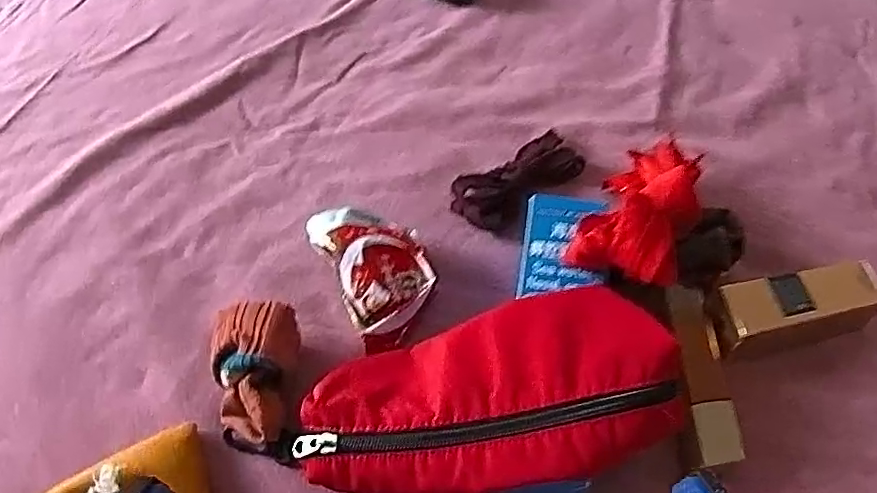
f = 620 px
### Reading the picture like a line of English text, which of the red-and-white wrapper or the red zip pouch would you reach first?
the red-and-white wrapper

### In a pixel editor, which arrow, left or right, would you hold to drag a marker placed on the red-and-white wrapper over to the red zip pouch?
right

